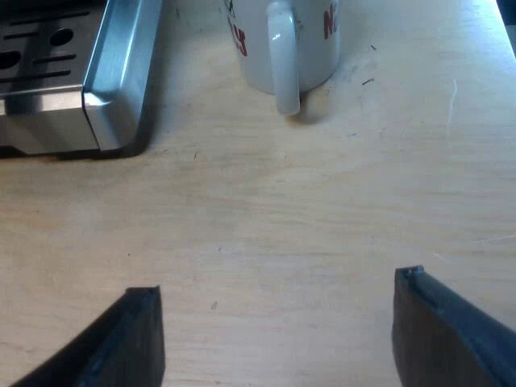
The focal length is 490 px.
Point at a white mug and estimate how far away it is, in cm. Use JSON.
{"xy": [282, 40], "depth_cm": 30.2}
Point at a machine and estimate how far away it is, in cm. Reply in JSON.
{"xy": [113, 72], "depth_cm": 34.2}
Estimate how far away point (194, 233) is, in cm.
32.7
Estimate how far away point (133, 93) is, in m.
0.35
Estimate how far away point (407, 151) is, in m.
0.34
